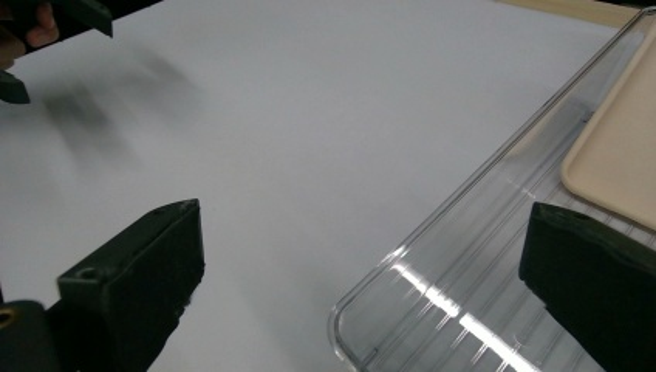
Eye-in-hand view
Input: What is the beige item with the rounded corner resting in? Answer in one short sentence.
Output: It is resting in a clear plastic tray with ridges.
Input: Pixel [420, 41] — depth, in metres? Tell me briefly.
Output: Seen from the camera, pixel [420, 41] lies at a depth of 0.323 metres.
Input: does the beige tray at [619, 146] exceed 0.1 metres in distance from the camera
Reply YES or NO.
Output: YES
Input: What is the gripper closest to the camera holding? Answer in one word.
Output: Nothing
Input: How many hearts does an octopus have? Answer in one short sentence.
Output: An octopus has three hearts.
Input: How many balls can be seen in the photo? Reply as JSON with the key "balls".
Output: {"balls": 0}
